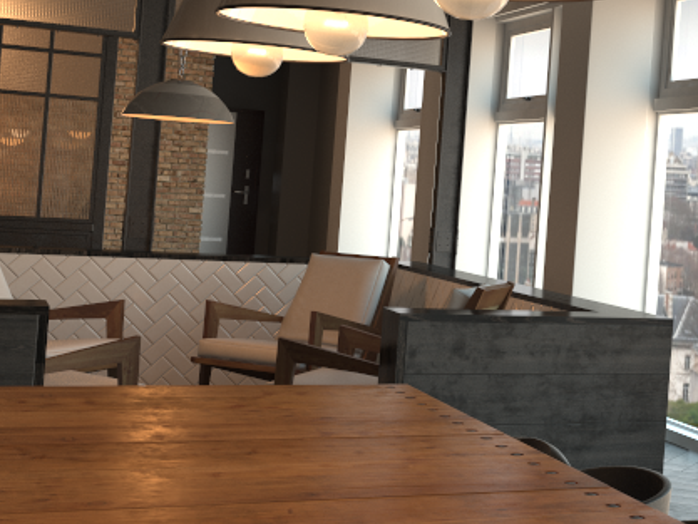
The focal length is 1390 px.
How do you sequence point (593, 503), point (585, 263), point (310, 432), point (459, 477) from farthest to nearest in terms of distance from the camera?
point (585, 263) > point (310, 432) > point (459, 477) > point (593, 503)

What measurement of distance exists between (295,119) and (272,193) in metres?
1.30

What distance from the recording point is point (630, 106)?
7971mm

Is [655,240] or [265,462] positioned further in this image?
[655,240]

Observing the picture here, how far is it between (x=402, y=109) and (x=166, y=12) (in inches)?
172

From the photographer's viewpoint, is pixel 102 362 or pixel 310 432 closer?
pixel 310 432

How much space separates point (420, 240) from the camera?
1088 cm

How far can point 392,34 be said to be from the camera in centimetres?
243

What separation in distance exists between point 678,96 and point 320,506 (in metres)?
5.93

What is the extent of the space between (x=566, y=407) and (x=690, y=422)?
7.01 feet

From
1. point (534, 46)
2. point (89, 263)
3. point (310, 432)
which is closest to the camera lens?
point (310, 432)

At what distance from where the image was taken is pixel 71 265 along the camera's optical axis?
338 inches

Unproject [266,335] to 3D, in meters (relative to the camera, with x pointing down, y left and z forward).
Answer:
(0.44, 0.45, 8.86)

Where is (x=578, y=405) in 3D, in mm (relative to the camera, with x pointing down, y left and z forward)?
(588, -919, 5646)

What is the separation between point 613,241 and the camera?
8000 mm

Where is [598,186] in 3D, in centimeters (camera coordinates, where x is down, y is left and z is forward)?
(-43, -141, 796)

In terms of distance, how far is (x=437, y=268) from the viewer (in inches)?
337

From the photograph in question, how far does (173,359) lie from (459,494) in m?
6.41

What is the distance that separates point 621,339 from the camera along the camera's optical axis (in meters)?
5.67

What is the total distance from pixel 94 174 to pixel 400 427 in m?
7.53

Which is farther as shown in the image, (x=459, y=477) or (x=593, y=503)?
(x=459, y=477)

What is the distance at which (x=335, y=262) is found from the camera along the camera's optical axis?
822cm

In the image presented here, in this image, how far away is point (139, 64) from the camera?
9.33 meters
